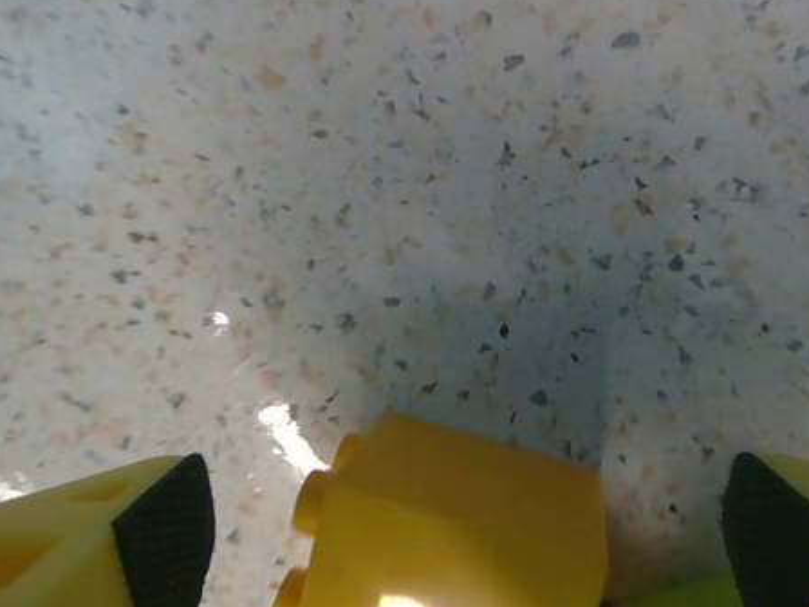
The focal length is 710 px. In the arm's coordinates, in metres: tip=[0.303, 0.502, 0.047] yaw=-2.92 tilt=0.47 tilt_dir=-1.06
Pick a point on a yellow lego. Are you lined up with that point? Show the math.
Yellow lego: at (461, 544)
Spot straight below the gripper: (474, 472)
Offset right in the image ≈ -0.002 m
Offset up in the image ≈ -0.007 m
Image right, in the arm's axes = (cos(yaw), sin(yaw)) = (cos(-2.92), sin(-2.92)) = (-0.976, -0.220)
Image up, in the arm's axes = (-sin(yaw), cos(yaw)) = (0.220, -0.976)
Move = offset right × image right + offset up × image up = -0.002 × (-0.976, -0.220) + (-0.007) × (0.220, -0.976) = (0.000, 0.007) m
Target = tip + move = (0.303, 0.502) + (0.000, 0.007) = (0.303, 0.509) m
Length of the move = √(0.000² + 0.007²) = 0.007 m
Lined up (within 0.02 m)? 0.007 < 0.02, so yes
